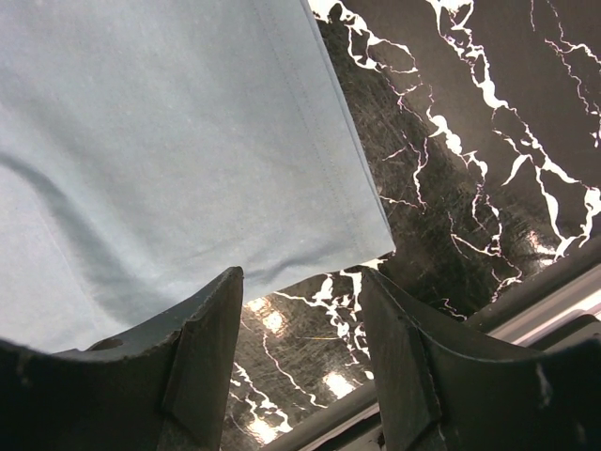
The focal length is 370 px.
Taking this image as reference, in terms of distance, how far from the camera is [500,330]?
28.5 cm

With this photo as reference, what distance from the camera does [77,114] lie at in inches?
8.06

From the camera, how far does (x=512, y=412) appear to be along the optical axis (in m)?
0.048

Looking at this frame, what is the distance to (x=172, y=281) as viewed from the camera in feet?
0.797

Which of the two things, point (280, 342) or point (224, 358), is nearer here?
point (224, 358)

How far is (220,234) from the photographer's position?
235 mm

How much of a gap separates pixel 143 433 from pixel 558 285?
11.84 inches

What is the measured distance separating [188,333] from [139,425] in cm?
2.4

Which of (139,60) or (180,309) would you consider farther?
(139,60)

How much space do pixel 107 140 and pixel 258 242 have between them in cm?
10.7

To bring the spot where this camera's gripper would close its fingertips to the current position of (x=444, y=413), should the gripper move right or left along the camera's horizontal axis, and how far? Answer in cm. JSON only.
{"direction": "right", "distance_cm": 2.7}

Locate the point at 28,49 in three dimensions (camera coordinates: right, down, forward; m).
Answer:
(-0.146, -0.095, 0.192)

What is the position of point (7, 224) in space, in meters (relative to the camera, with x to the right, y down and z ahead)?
(-0.181, -0.003, 0.222)

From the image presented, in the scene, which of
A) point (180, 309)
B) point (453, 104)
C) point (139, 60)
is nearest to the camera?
point (180, 309)

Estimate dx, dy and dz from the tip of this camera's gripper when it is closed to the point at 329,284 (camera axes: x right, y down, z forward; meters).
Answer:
(0.019, 0.019, 0.107)

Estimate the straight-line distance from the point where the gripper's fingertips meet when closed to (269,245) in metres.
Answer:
0.093

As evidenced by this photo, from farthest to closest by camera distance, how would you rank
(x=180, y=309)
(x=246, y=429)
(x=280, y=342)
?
1. (x=246, y=429)
2. (x=280, y=342)
3. (x=180, y=309)

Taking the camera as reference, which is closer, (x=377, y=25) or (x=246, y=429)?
(x=377, y=25)

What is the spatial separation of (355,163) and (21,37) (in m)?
0.192

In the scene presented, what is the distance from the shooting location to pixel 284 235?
0.780 ft

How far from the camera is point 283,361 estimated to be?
0.276m

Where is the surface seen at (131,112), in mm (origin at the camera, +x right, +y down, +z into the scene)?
(-97, -66, 206)

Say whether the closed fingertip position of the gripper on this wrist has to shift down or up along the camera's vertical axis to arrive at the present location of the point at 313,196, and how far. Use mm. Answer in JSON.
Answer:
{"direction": "up", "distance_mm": 40}

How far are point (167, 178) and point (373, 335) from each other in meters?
0.157

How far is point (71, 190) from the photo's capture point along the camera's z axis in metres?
0.218

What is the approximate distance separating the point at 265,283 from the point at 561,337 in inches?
9.04

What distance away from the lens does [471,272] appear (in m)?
0.261
